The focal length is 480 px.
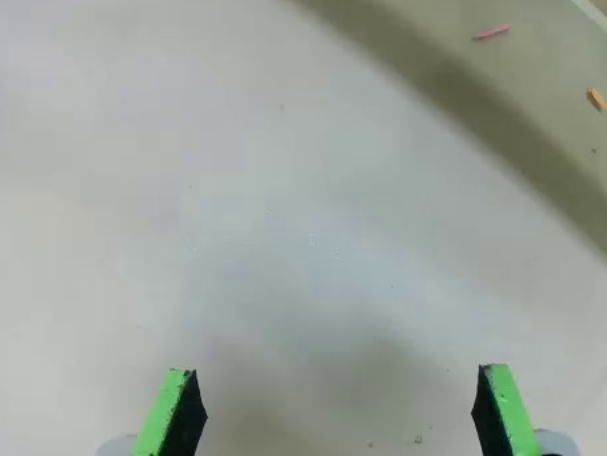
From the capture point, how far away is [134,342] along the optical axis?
0.775 ft

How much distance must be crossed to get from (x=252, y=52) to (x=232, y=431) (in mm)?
206

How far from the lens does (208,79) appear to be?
25.6 cm

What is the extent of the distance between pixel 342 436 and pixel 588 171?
21.9cm

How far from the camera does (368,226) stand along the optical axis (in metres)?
0.25

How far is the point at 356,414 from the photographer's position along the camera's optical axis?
0.24 m

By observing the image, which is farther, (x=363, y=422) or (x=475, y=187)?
(x=475, y=187)

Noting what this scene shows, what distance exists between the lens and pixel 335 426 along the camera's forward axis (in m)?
0.24

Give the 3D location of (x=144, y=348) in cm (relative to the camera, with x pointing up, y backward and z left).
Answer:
(-6.2, -23.6, 8.3)

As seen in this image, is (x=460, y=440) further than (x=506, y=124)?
No

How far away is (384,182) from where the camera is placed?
0.26 metres

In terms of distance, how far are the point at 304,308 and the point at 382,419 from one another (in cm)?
7.3

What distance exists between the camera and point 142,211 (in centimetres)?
24.5

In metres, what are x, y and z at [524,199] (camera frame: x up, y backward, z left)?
(0.018, -0.260, -0.129)

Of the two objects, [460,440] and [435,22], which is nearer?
[460,440]

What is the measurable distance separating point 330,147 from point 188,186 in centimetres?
7.8

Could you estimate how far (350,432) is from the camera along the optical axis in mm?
238

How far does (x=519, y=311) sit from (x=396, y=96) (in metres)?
0.14

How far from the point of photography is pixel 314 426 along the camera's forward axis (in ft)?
0.78

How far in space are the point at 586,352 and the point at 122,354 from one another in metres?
0.27

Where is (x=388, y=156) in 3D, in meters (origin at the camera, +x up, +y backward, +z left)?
(0.039, -0.258, -0.046)
